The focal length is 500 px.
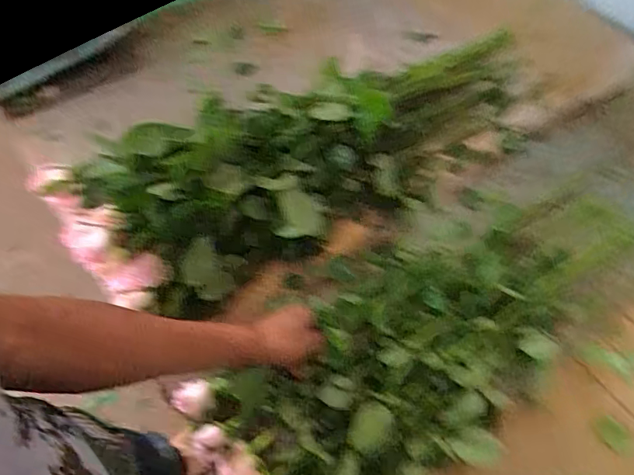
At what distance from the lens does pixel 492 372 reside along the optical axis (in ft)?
2.023

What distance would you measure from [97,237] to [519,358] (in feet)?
1.754

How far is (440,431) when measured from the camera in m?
0.586

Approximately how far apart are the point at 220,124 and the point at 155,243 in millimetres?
216

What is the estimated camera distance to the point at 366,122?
2.246ft

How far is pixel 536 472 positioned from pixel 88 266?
0.577 metres

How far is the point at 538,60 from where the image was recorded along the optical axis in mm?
866

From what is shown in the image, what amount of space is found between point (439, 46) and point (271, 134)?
385mm

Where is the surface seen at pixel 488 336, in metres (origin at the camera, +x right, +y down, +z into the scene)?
(0.215, 0.124, 0.633)

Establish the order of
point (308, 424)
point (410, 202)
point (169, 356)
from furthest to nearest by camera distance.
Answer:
point (410, 202) > point (308, 424) > point (169, 356)

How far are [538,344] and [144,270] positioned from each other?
1.634 ft

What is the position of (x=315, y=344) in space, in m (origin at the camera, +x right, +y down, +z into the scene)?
(-0.002, 0.132, 0.618)

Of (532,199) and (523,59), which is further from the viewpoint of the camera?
(523,59)

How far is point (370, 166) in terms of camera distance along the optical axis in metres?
0.720

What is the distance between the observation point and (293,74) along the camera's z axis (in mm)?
875

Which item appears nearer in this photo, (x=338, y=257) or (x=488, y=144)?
(x=338, y=257)

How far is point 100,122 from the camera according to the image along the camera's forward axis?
2.599 feet

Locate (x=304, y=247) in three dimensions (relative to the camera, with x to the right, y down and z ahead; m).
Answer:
(-0.016, 0.014, 0.689)

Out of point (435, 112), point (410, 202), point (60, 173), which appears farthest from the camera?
point (435, 112)

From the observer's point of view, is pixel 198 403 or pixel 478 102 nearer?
pixel 198 403

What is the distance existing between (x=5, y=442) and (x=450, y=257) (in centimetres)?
55.5

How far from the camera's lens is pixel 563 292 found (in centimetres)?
66.3

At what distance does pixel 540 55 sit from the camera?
33.46 inches
